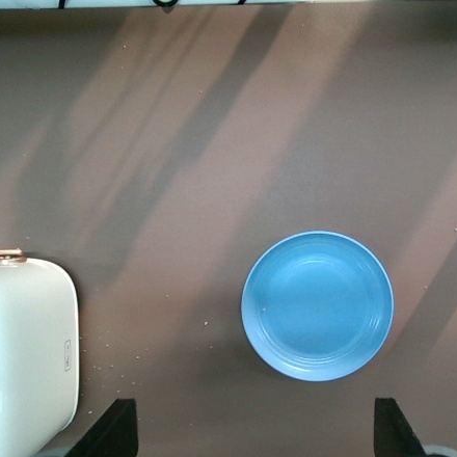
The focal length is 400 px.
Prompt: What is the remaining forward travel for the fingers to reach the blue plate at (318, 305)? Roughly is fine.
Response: About 15 in along the axis.

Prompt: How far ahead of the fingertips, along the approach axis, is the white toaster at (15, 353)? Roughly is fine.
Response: Around 9 in to go.

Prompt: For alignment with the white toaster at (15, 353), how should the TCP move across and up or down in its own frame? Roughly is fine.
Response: It's 10 in left and 2 in down in the gripper's frame.

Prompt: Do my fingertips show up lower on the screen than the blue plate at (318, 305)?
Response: Yes.

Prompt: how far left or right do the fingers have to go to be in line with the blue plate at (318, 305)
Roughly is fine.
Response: That's 2 in right.

